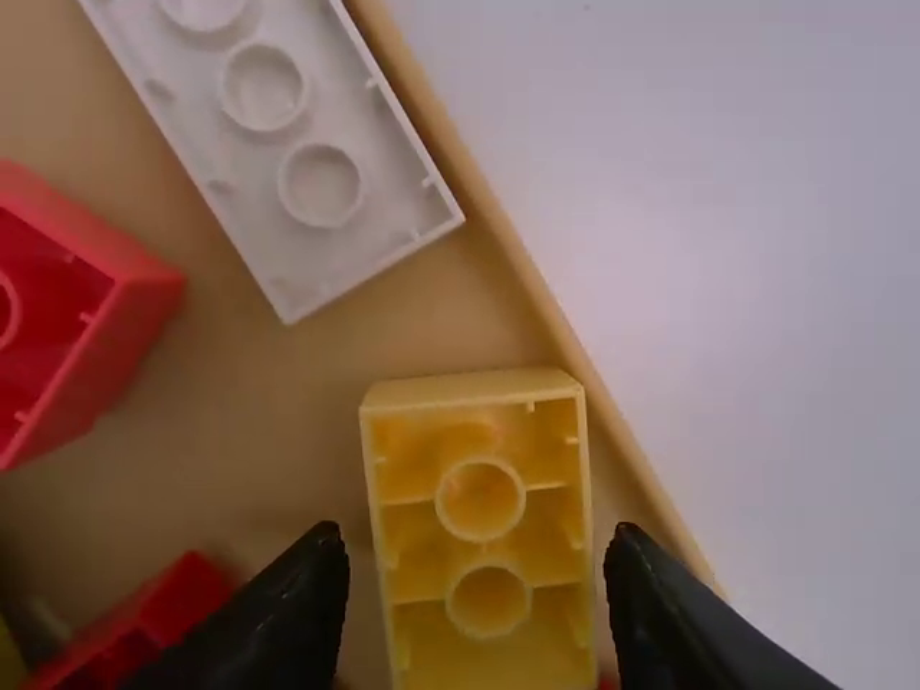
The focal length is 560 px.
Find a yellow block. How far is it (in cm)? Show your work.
Pixel: (482, 503)
Edges: (376, 539), (589, 527)
Size in the image = √((589 - 376)² + (539 - 527)²) = 213 px
Actual size ≈ 3.1 cm
Distance from the camera = focal length × actual size / size in the image = 560 × 3.1 / 213 = 8.2 cm
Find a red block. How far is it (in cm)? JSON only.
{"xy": [72, 316], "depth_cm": 7.8}
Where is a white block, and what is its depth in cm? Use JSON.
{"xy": [272, 137], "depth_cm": 8.4}
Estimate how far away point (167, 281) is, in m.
0.086
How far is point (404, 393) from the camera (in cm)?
8.7
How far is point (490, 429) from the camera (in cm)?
8.5
